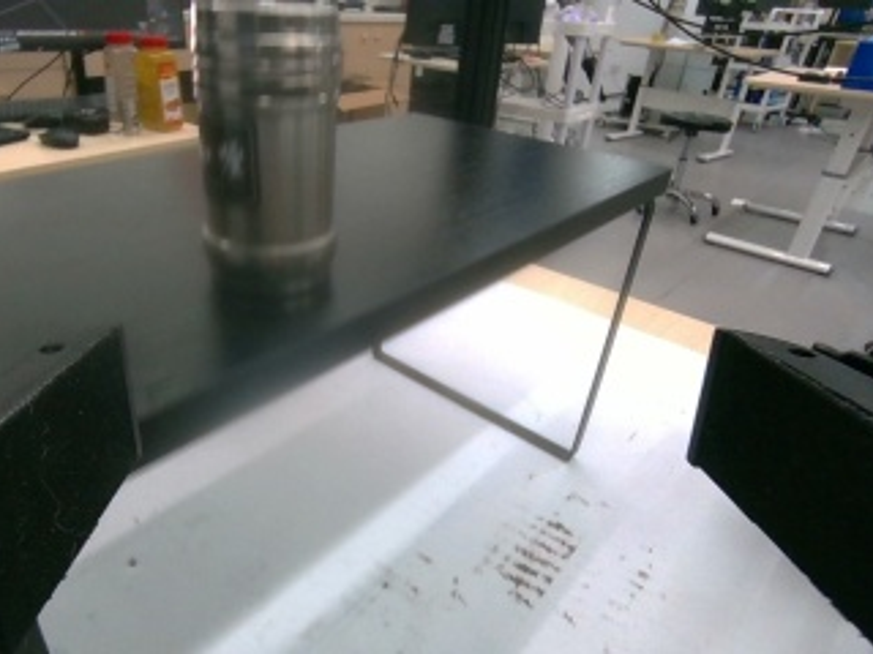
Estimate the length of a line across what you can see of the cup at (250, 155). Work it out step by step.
Actual size ≈ 3.7 cm
Edge pixels: (203, 155), (334, 155)
Size in pixels = 334 - 203 = 131 px
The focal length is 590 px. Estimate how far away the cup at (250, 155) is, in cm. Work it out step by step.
Distance from the camera = focal length · actual size / size in pixels = 590 · 3.7 / 131 = 16.7 cm
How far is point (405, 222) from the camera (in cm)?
25.4
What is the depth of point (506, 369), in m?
0.548
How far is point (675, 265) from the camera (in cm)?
246.8
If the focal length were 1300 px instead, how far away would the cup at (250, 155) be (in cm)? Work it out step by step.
Distance from the camera = focal length · actual size / size in pixels = 1300 · 3.7 / 131 = 36.7 cm
